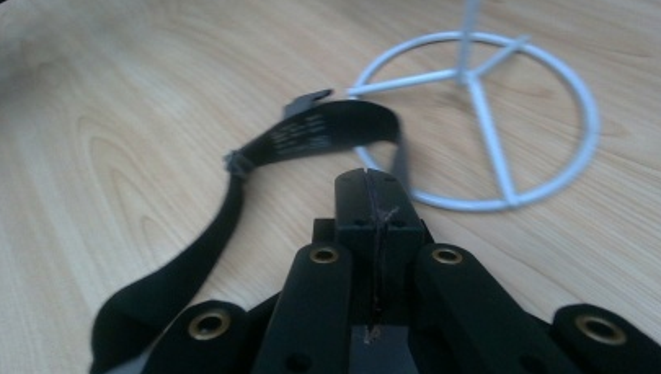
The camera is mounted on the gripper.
How far is the point at <536, 289> from me, looking through this camera? Use millimetres. Leave out the unit. Answer: 158
What's the camera depth reading for the black strap at <310, 131>? Use millimetres. Leave out the unit. Answer: 206
Depth to the point at <100, 299>, please. Use millimetres. Leave out the unit. Answer: 186
For this image, determine the depth of the point at <346, 54>. Use millimetres. Leave out the unit. Answer: 253
The point at <209, 293>: more than 340 millimetres from the lens or not? Yes or no? Answer: No.
Need depth of the point at <558, 211> from the camera. Use millimetres. Leave out the unit. Answer: 174
